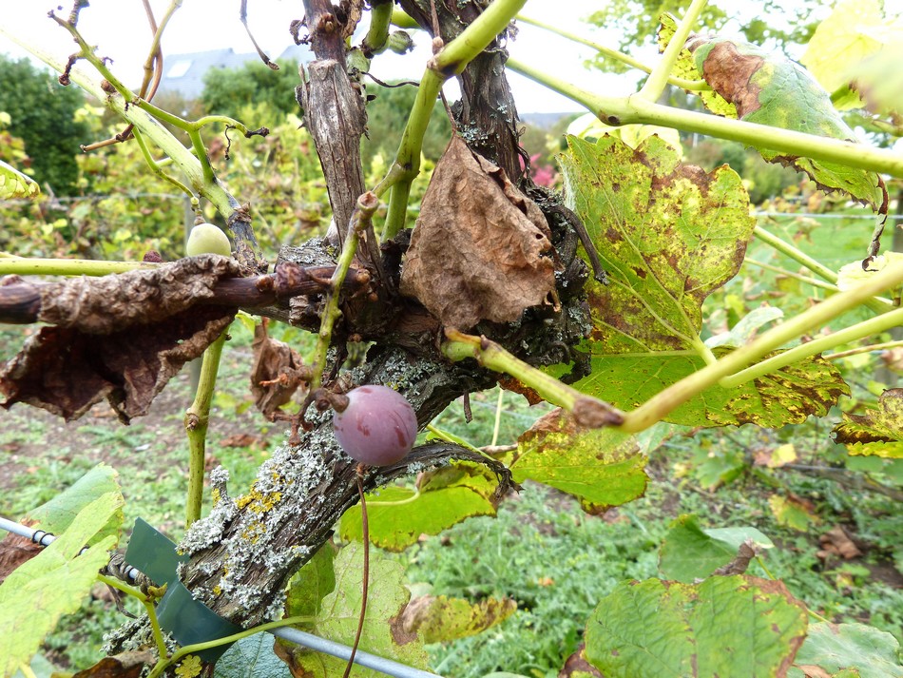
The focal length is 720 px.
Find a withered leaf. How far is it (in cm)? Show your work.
Location: (477, 245)
Edges: (460, 139), (489, 319)
Size in pixels = √((489 - 460)² + (319 - 139)²) = 182 px
True size ≈ 3.8 cm
Distance from the camera = focal length · true size / size in pixels = 720 · 3.8 / 182 = 15.0 cm
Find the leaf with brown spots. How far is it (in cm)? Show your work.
Location: (673, 282)
Edges: (599, 140), (741, 422)
Size in pixels = √((741 - 599)² + (422 - 140)²) = 316 px
True size ≈ 7.9 cm
Distance from the camera = focal length · true size / size in pixels = 720 · 7.9 / 316 = 18.0 cm
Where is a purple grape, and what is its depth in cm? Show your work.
Location: (375, 425)
Edges: (336, 412), (413, 441)
Size in pixels = √((413 - 336)² + (441 - 412)²) = 82 px
True size ≈ 1.7 cm
Distance from the camera = focal length · true size / size in pixels = 720 · 1.7 / 82 = 14.9 cm
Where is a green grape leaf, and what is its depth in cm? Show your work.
Location: (718, 400)
Edges: (577, 381), (845, 395)
Size in pixels = √((845 - 577)² + (395 - 381)²) = 268 px
True size ≈ 7.5 cm
Distance from the camera = focal length · true size / size in pixels = 720 · 7.5 / 268 = 20.1 cm
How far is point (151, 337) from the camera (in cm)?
14.2
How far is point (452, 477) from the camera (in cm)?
23.0
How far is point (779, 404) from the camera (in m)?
0.196
